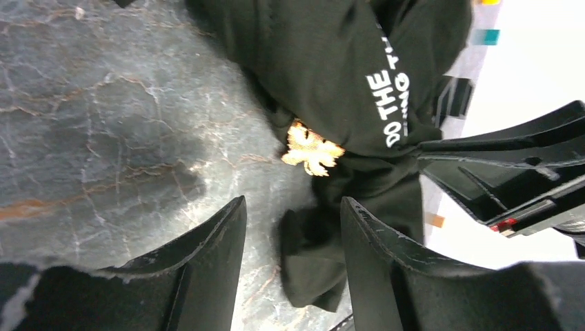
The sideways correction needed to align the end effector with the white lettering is 62 mm to the right.
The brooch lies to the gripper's right.
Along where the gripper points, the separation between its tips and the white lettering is 70 mm.
